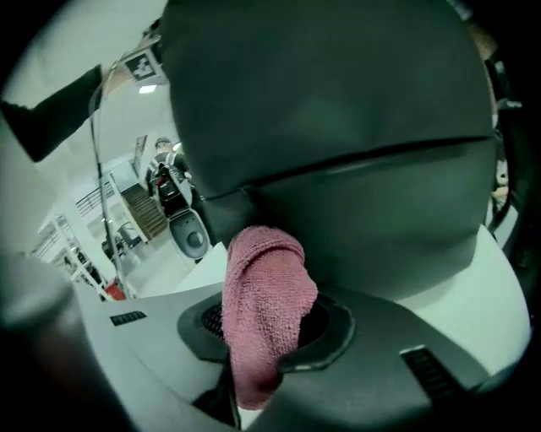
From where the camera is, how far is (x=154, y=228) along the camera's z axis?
3634mm
